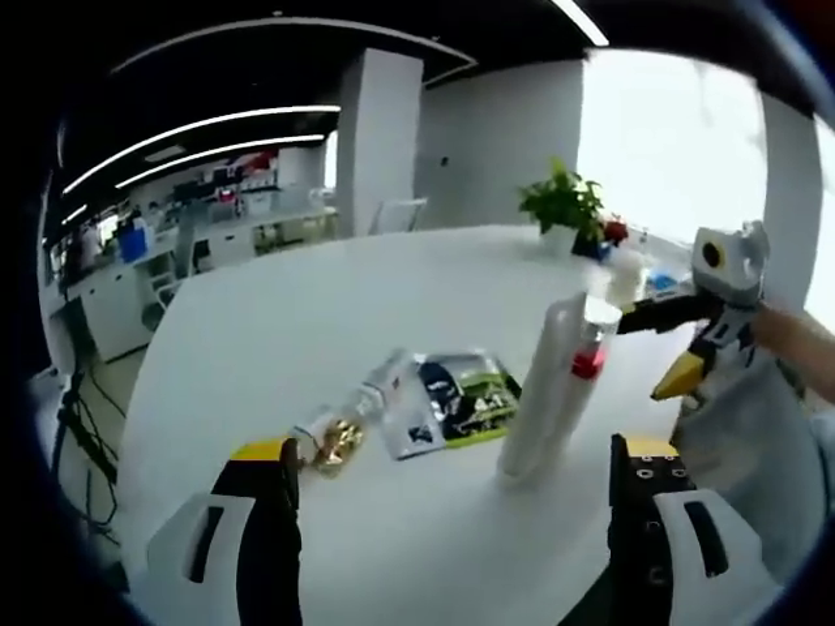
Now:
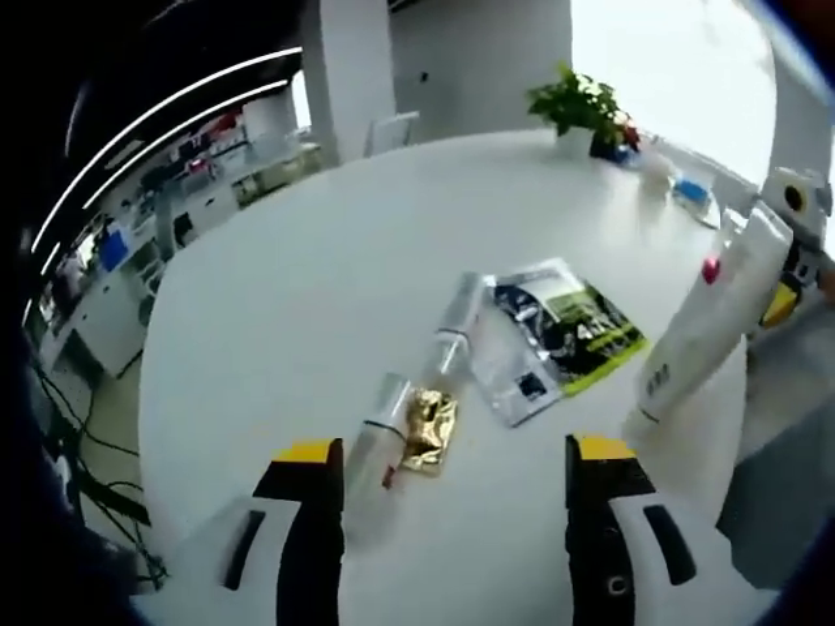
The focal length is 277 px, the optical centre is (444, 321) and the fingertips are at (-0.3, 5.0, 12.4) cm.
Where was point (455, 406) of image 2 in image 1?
[361, 436]
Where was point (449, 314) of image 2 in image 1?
[374, 374]
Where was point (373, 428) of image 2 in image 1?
[301, 434]
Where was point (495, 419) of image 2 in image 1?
[386, 451]
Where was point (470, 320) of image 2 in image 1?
[390, 381]
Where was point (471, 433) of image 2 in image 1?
[366, 456]
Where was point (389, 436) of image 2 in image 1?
[309, 442]
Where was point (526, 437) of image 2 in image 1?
[405, 468]
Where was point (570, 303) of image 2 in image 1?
[480, 382]
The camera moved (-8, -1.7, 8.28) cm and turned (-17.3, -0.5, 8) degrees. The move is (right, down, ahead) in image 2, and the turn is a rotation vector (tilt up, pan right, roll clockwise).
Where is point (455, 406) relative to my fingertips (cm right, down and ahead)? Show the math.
In image 1: (361, 436)
Lens distortion: too large to triangulate
Estimated depth: about 20.3 cm
Right of the camera: about 0.9 cm
Down from the camera: about 6.4 cm
From the fingertips = (right, down, depth) - fingertips = (0.9, 6.4, 20.3) - (-0.3, 5.0, 12.4) = (1.2, 1.4, 7.9) cm
Would closing now pinch that exact spot? no
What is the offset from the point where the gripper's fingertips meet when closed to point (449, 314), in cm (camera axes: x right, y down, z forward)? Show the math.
In image 1: (374, 374)
Lens distortion: small
Corrected for the turn = (374, 374) rotated by (17.3, 0.5, -8) degrees = (380, 299)
Disparity in x = 380 - 449 = -69 px
Pixels from centre = 380 - 444 = -64 px
Depth = (focal length * move right - pixels from centre * move ahead) / disparity = (277 * (-8) - (-64) * 8.28) / (-69) = (-2216 - (-529.92)) / (-69) = -1686.08 / (-69) = 24.4 cm
Right of the camera = (x - centre x) * depth / focal length = (449 - 444) * 24.4 / 277 = 0.4 cm
Down from the camera = (y - centre y) * depth / focal length = (314 - 321) * 24.4 / 277 = -0.6 cm
From the fingertips = (right, down, depth) - fingertips = (0.4, -0.6, 24.4) - (-0.3, 5.0, 12.4) = (0.7, -5.6, 12.0) cm
Would closing now pinch that exact spot? no
